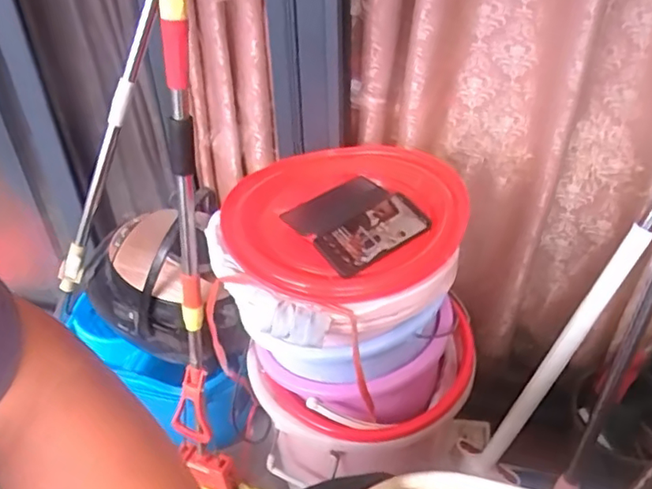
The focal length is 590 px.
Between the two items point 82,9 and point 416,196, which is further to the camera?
point 82,9

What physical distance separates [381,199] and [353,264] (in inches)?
5.30

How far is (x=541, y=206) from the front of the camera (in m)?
1.123

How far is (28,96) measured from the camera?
118.2 centimetres

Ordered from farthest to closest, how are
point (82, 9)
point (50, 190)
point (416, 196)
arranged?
point (50, 190)
point (82, 9)
point (416, 196)

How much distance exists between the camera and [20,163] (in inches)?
51.43

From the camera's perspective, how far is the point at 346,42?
0.874 m

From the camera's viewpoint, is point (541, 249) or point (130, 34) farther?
point (541, 249)

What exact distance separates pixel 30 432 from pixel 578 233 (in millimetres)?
1141

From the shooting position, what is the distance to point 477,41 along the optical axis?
1064mm

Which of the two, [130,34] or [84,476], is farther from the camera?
[130,34]

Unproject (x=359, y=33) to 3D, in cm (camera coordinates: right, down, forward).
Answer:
(5.8, -36.8, 102.3)

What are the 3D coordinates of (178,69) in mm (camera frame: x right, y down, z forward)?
(-189, -224, 753)

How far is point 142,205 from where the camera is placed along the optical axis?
139.3 cm

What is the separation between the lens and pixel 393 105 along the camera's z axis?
1135mm

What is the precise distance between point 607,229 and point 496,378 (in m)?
0.435

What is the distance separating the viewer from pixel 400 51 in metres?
1.013

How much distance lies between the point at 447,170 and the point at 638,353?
0.574 metres

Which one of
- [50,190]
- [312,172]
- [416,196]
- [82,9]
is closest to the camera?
[416,196]

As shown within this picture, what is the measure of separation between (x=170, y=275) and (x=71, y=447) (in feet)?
2.456

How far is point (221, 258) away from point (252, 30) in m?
0.443

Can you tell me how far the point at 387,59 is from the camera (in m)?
1.051

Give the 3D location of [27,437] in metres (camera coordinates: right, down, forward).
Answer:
(-0.133, 0.086, 0.262)
